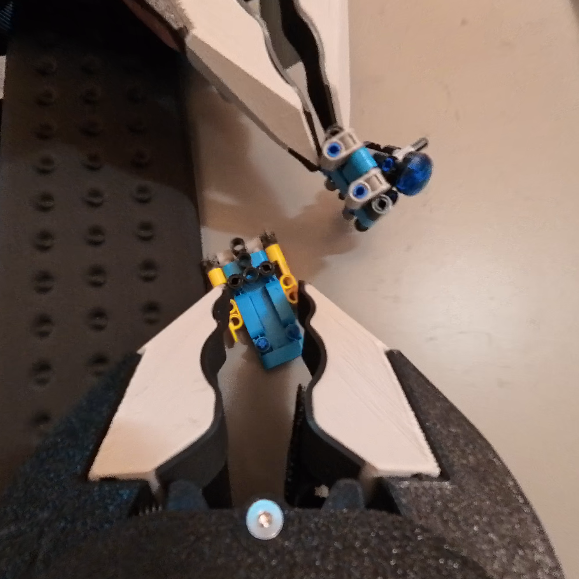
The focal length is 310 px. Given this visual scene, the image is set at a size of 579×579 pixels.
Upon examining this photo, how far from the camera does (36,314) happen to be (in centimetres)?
13.5

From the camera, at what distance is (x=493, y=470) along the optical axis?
2.45 inches

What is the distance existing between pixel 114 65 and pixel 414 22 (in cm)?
19.2

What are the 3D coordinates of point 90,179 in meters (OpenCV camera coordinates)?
(-0.104, -0.055, 0.162)

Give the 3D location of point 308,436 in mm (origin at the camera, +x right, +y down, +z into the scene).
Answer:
(4, 35, 70)

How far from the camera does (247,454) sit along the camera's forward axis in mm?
143

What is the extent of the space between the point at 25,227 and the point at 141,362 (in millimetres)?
120

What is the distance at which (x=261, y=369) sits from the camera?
15.6cm

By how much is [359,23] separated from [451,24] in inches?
2.31

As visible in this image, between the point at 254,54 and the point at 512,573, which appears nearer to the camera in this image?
the point at 512,573

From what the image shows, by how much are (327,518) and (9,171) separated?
0.211 metres

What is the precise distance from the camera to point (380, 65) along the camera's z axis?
8.67 inches

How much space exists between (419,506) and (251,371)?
11.0 centimetres

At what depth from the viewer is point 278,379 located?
155mm

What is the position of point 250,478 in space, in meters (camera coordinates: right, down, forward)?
(-0.020, 0.091, 0.139)

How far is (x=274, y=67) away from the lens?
12.1 centimetres

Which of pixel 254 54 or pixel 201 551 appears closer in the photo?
pixel 201 551

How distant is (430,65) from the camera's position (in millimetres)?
220

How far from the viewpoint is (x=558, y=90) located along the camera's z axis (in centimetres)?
21.3

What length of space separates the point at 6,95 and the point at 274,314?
19.2cm
